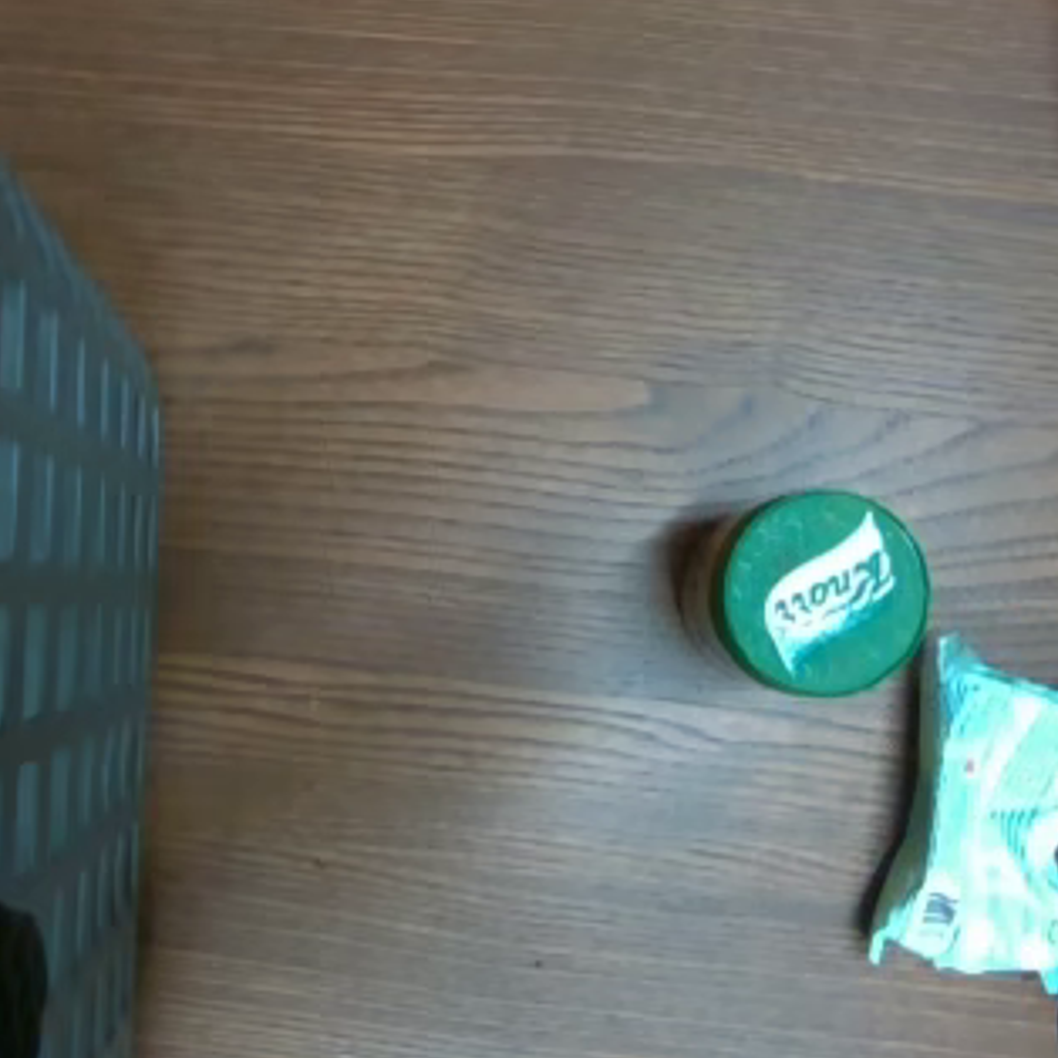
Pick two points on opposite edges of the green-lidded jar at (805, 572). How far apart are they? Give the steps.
Real size ≈ 6.2 cm
Endpoints: (805, 493), (805, 695)
Apparent size = 695 - 493 = 202 px
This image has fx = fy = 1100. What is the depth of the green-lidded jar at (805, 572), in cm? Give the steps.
Depth = focal length * real size / apparent size = 1100 * 6.2 / 202 = 33.8 cm
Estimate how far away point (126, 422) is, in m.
0.341
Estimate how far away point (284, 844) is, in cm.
41.6
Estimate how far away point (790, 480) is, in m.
0.427
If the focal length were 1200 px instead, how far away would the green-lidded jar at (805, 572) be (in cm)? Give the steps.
Depth = focal length * real size / apparent size = 1200 * 6.2 / 202 = 36.8 cm
